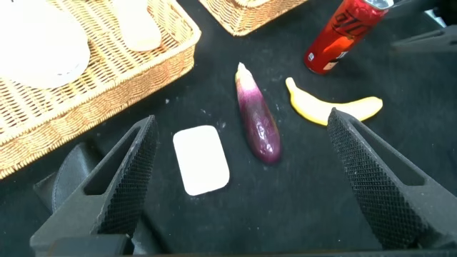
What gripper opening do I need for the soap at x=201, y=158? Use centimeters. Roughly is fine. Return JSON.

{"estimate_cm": 6}

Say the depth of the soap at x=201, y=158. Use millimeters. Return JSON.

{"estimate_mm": 296}

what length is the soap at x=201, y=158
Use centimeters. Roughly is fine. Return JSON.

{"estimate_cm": 9}

